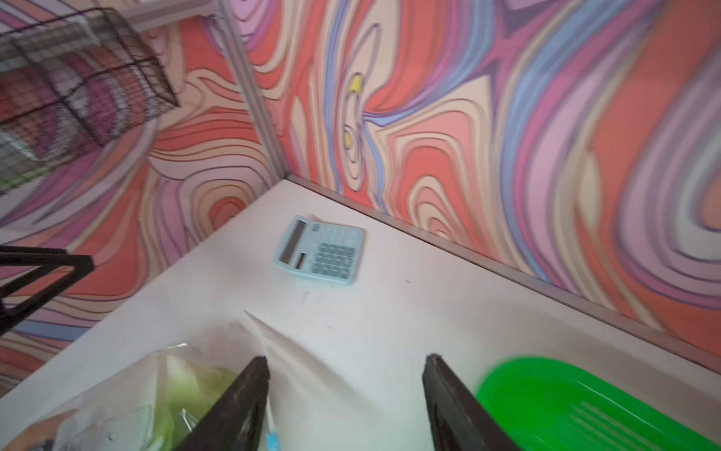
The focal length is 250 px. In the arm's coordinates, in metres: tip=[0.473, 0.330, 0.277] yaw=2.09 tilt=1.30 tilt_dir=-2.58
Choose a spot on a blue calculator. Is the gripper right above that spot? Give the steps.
Blue calculator: at (319, 249)
Where the gripper would land: below the image
Gap right in the image ≈ -0.087 m
Gap up in the image ≈ 0.280 m
Image right, in the arm's axes = (cos(yaw), sin(yaw)) = (cos(2.09), sin(2.09)) = (-0.496, 0.868)
Image up, in the arm's axes = (-sin(yaw), cos(yaw)) = (-0.868, -0.496)
Move = gap right × image right + gap up × image up = -0.087 × (-0.496, 0.868) + 0.280 × (-0.868, -0.496) = (-0.200, -0.214) m
New position = tip + move = (0.473, 0.330) + (-0.200, -0.214) = (0.273, 0.116) m
Length of the move = √((-0.200)² + (-0.214)²) = 0.293 m
Lined up (within 0.02 m)? 0.293 ≥ 0.02, so no
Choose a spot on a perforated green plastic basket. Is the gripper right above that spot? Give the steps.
Perforated green plastic basket: at (554, 407)
Where the gripper would land: below the image
Gap right in the image ≈ 0.163 m
Gap up in the image ≈ 0.027 m
Image right, in the arm's axes = (cos(yaw), sin(yaw)) = (cos(2.09), sin(2.09)) = (-0.496, 0.868)
Image up, in the arm's axes = (-sin(yaw), cos(yaw)) = (-0.868, -0.496)
Move = gap right × image right + gap up × image up = 0.163 × (-0.496, 0.868) + 0.027 × (-0.868, -0.496) = (-0.104, 0.128) m
New position = tip + move = (0.473, 0.330) + (-0.104, 0.128) = (0.369, 0.458) m
Length of the move = √((-0.104)² + 0.128²) = 0.165 m
Lined up (within 0.02 m)? 0.165 ≥ 0.02, so no
